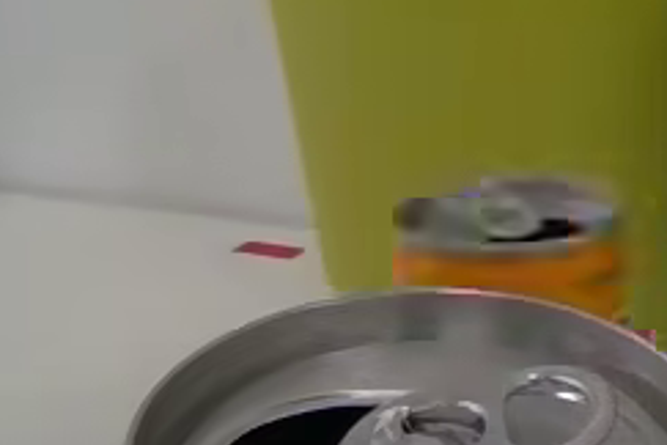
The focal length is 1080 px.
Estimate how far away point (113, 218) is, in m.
0.708
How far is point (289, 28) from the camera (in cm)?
41.6
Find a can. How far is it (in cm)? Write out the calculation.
Pixel: (572, 243)
Edge pixels: (395, 217), (622, 255)
Size in pixels = sqrt((622 - 395)^2 + (255 - 217)^2) = 230 px
Physical size: about 5.1 cm
Distance from the camera = focal length * physical size / size in pixels = 1080 * 5.1 / 230 = 23.9 cm
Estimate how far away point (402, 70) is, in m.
0.385
